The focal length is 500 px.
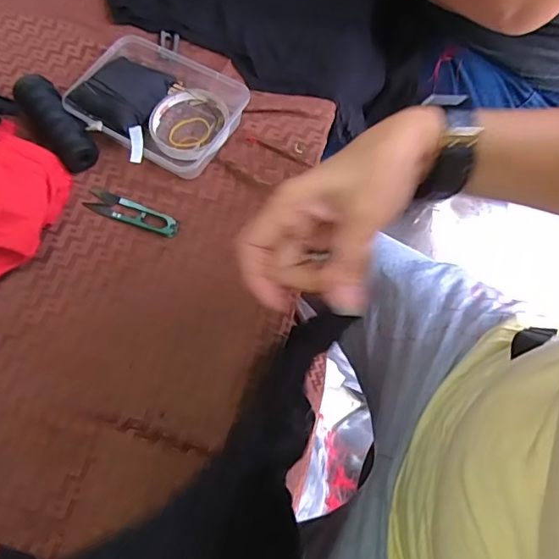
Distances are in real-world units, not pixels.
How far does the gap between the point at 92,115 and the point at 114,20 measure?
17.0cm

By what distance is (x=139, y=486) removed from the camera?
0.385 meters

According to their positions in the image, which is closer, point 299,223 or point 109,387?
point 299,223

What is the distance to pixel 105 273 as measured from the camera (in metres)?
0.467

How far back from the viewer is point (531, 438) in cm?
33.3

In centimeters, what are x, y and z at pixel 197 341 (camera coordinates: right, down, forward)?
(-7.4, 5.6, 44.4)

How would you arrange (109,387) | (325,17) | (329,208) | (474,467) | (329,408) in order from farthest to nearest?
(329,408) → (325,17) → (109,387) → (474,467) → (329,208)

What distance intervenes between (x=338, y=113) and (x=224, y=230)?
201 mm

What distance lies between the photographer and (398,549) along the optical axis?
44.4cm

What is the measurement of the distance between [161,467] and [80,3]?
0.559 metres

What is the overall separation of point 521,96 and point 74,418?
2.062 ft

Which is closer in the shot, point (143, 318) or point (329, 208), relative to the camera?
point (329, 208)

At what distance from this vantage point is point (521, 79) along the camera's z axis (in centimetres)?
62.3

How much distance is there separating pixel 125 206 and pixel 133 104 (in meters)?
0.106

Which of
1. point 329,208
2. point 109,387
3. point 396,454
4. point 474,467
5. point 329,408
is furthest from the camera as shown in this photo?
point 329,408

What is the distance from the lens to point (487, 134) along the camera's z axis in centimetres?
31.5

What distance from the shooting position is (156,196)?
0.498 m

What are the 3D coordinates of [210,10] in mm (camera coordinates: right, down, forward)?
(-84, -327, 583)

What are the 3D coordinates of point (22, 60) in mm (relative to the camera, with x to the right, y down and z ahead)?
(-307, -261, 564)

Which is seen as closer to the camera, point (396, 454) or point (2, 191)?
point (2, 191)

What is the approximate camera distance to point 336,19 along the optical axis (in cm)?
59.0

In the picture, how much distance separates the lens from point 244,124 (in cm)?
53.2

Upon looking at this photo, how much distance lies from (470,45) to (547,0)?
0.465 feet
